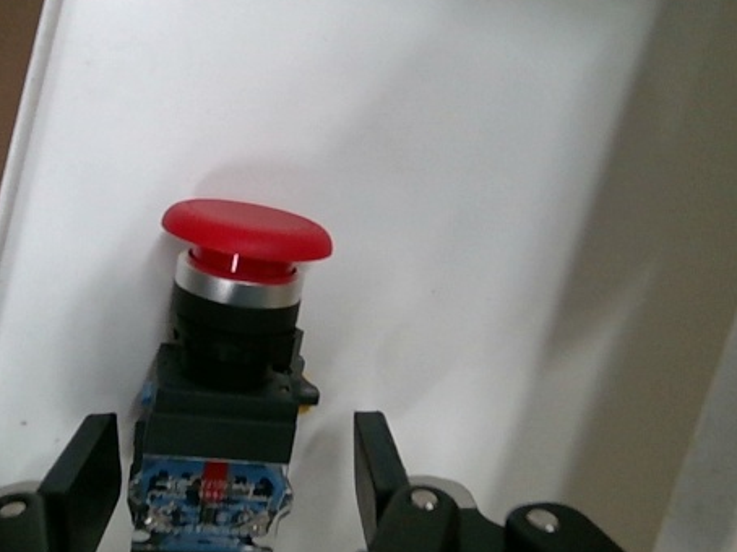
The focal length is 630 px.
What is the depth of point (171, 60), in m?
0.15
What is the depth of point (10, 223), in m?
0.15
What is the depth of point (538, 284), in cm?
18.0
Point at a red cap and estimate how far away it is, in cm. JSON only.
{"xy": [242, 241], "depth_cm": 13.1}
